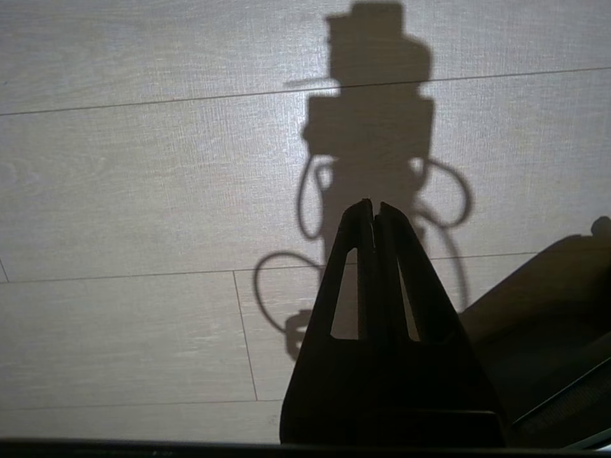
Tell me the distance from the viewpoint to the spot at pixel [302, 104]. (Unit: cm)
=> around 42.9 cm
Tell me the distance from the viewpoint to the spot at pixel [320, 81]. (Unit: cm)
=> around 42.0 cm
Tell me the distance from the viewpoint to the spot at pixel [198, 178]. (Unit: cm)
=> around 46.7 cm
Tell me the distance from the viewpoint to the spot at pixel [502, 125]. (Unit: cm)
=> around 41.6 cm
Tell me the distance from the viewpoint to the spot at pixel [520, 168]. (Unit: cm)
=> around 42.9 cm
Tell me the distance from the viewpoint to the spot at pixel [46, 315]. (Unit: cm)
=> around 55.4 cm
